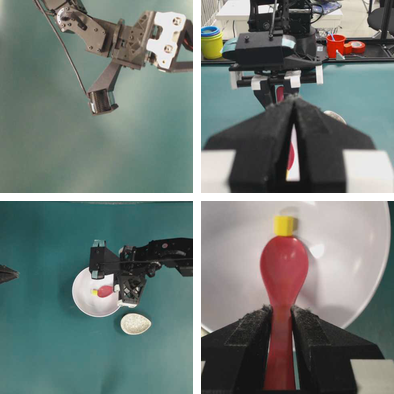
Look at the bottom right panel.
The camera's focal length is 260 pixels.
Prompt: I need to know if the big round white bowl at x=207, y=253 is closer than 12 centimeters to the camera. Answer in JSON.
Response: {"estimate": false}

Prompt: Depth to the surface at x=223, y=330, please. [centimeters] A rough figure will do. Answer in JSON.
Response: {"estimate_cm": 10}

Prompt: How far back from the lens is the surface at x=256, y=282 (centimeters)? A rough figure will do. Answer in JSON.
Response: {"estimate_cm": 22}

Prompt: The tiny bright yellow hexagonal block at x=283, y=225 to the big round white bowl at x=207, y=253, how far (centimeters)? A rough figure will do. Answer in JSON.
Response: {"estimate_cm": 6}

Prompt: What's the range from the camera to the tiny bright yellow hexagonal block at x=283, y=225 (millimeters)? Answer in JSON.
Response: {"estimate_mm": 212}

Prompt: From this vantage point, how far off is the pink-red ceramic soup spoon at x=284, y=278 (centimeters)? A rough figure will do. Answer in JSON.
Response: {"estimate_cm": 19}

